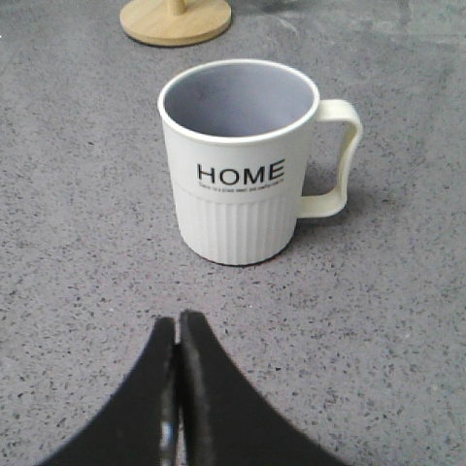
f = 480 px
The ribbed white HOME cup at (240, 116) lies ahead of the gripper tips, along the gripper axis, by 20.9 centimetres.
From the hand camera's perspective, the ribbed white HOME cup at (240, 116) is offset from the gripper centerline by 2.7 centimetres up.
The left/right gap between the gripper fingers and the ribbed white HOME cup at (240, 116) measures 3.6 centimetres right.
